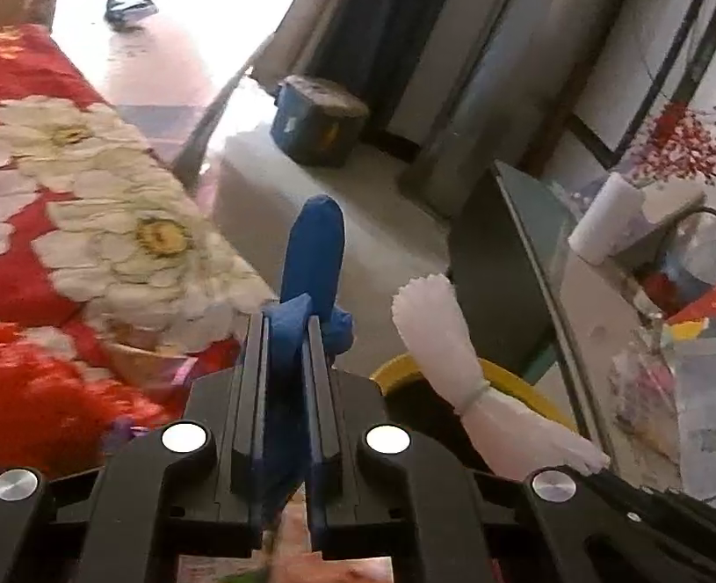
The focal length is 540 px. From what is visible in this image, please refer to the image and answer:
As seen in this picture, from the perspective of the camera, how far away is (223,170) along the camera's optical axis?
163.0 centimetres

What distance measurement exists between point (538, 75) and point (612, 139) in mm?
364

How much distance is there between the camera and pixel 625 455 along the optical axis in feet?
2.15

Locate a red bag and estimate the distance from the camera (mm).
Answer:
(8, 397), 160 mm

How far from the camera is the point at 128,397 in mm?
229

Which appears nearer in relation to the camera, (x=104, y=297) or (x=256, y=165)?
(x=104, y=297)

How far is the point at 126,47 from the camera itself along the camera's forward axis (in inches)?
38.41

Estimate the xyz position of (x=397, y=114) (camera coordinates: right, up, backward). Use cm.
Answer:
(17.5, 72.6, -216.1)

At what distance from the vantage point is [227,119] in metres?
1.90

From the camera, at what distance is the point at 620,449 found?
660mm

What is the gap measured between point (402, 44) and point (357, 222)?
78.0 cm

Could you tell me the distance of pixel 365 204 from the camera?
1.85m

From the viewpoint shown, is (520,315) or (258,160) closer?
(520,315)

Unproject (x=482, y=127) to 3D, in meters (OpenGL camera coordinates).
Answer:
(0.456, 0.568, -1.829)

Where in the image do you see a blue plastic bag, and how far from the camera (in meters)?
[313, 258], 0.133 meters

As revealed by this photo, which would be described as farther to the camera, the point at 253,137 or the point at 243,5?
the point at 243,5

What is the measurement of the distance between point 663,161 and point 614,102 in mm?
698

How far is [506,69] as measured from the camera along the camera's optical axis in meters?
1.71
